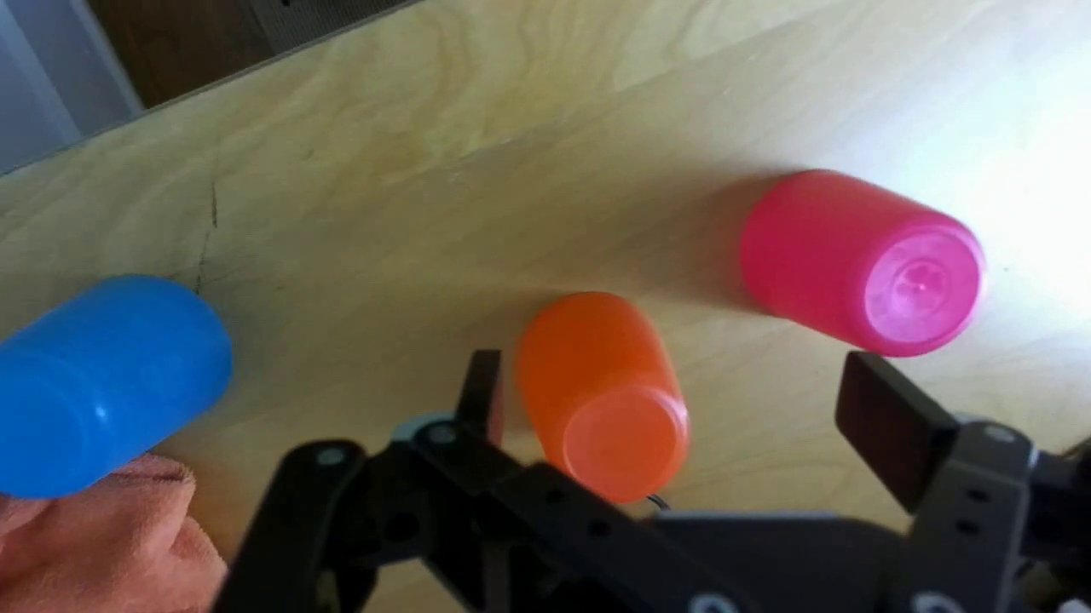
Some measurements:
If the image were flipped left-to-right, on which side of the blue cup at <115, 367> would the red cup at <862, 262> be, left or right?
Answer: left
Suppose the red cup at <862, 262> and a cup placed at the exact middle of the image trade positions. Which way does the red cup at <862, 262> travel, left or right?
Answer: left
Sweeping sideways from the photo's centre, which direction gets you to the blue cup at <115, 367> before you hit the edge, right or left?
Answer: left
